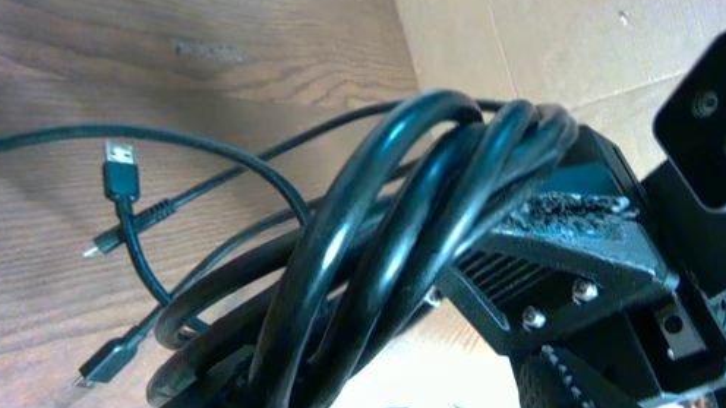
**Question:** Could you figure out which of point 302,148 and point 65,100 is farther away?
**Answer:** point 302,148

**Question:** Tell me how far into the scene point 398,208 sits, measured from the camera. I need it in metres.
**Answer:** 0.074 metres

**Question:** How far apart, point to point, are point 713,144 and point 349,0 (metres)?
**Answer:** 0.690 metres

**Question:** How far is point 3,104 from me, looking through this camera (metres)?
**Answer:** 0.314 metres

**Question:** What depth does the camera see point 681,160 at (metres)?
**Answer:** 0.143 metres

